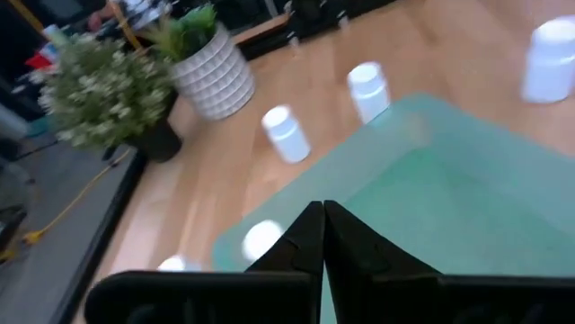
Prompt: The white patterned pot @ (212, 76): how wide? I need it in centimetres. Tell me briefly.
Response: A grasp on the white patterned pot @ (212, 76) requires a jaw opening of about 11.9 centimetres.

